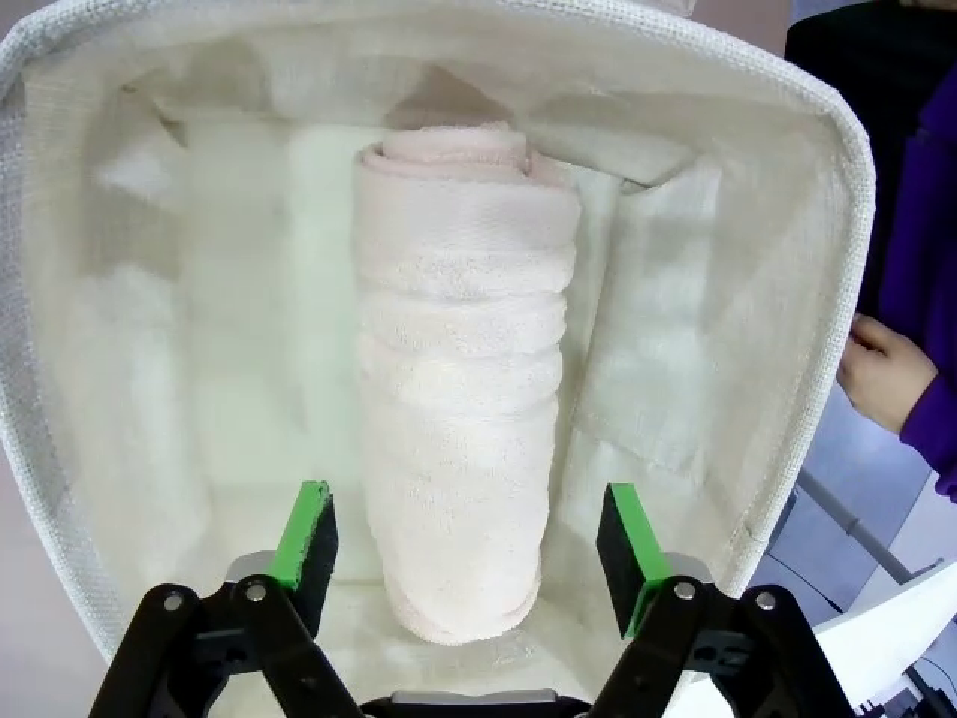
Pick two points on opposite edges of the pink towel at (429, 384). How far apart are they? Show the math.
Actual size ≈ 7.0 cm
Edge pixels: (359, 382), (558, 388)
Size in pixels = √((558 − 359)² + (388 − 382)²) = 199 px
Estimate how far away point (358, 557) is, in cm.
27.4
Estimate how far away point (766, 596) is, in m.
0.09
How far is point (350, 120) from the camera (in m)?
0.18
